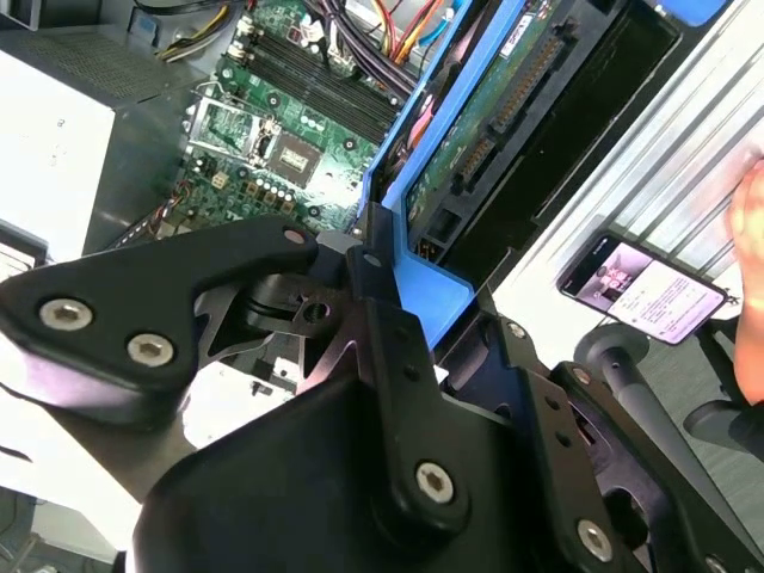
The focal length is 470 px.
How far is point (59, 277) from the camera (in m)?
0.069
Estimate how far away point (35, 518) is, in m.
2.100
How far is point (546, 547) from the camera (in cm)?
6.7
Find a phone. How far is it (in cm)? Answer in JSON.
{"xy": [616, 277], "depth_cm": 47.6}
